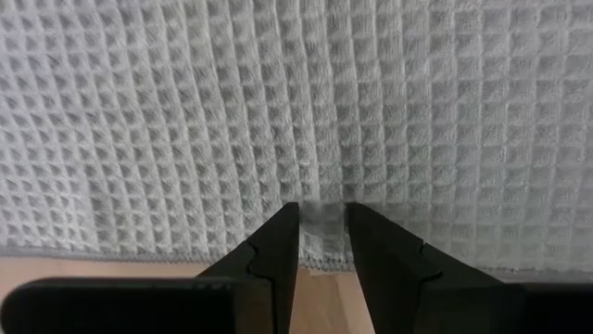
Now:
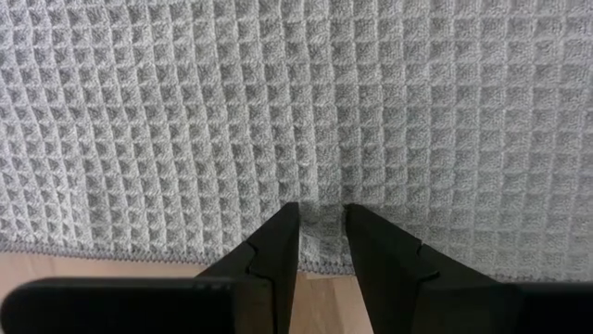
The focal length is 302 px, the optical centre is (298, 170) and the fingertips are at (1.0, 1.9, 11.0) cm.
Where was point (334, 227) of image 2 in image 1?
[337, 225]
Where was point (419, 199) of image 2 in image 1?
[421, 195]
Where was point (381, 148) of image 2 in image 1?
[381, 146]
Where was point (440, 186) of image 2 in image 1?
[442, 182]
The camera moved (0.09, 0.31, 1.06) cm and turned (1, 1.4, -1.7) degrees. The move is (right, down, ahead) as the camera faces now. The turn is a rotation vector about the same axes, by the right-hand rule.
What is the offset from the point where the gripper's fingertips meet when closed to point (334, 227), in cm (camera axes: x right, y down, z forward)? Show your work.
In image 1: (337, 225)
Lens distortion: small
Corrected for the turn = (337, 225) rotated by (-1, -1.4, 1.7) degrees = (328, 231)
Parallax in x = 328 - 334 = -6 px, too small to triangulate
Depth by eye: about 11.0 cm
Right of the camera = (x - centre x) * depth / focal length = (334 - 298) * 11.0 / 302 = 1.3 cm
Down from the camera = (y - centre y) * depth / focal length = (227 - 170) * 11.0 / 302 = 2.1 cm
From the fingertips = (right, down, depth) - fingertips = (1.3, 2.1, 11.0) - (1.0, 1.9, 11.0) = (0.3, 0.2, 0.0) cm
If I closed now, would that point be between the fingertips? yes
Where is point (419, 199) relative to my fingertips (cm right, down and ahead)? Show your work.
In image 1: (421, 195)
Lens distortion: small
Corrected for the turn = (421, 195) rotated by (-1, -1.4, 1.7) degrees = (412, 204)
Parallax in x = 412 - 419 = -7 px, too small to triangulate
Depth by eye: about 10.5 cm
Right of the camera = (x - centre x) * depth / focal length = (419 - 298) * 10.5 / 302 = 4.2 cm
Down from the camera = (y - centre y) * depth / focal length = (199 - 170) * 10.5 / 302 = 1.0 cm
From the fingertips = (right, down, depth) - fingertips = (4.2, 1.0, 10.5) - (1.0, 1.9, 11.0) = (3.2, -0.9, -0.5) cm
If I closed now, would that point be between the fingertips? maybe
